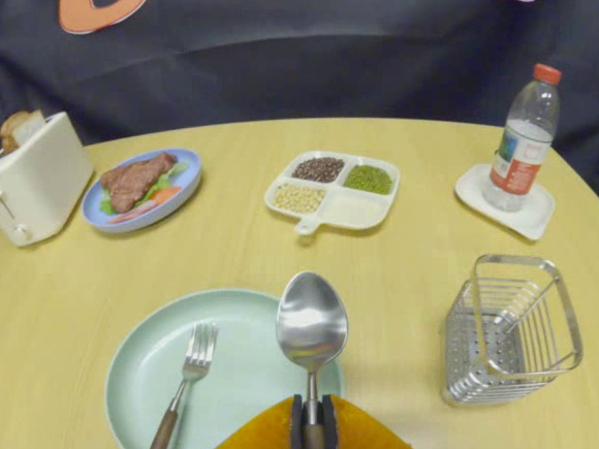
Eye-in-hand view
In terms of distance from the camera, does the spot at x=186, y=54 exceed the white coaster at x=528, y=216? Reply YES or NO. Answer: YES.
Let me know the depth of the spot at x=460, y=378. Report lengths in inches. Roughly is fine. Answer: Maybe 7 inches.
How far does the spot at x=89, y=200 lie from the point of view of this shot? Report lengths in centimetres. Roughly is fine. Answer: The spot at x=89, y=200 sits about 44 centimetres away.
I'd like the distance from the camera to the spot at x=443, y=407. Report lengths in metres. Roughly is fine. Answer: 0.20 metres or so.
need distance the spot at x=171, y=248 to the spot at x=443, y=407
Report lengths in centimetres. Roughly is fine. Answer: My estimate is 35 centimetres.
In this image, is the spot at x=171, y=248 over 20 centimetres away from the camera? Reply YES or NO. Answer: YES.
